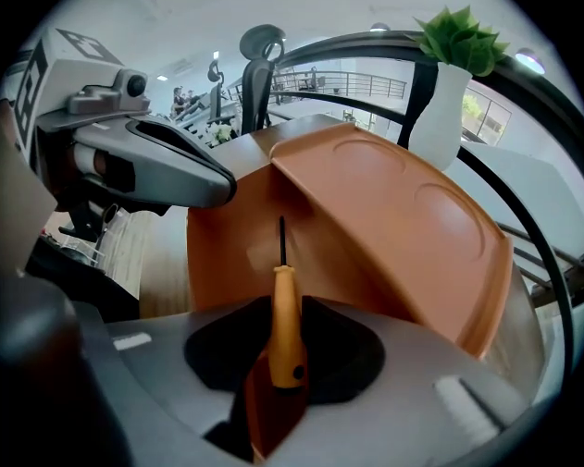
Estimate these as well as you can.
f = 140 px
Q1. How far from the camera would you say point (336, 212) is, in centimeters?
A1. 10.4 cm.

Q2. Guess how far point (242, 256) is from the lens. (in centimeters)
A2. 16.5 cm.

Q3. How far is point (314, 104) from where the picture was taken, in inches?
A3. 150.2 in.

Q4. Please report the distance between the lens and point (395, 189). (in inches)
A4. 4.2 in.

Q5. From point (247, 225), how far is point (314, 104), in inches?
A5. 229.3 in.

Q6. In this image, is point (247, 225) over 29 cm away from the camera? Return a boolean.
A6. False

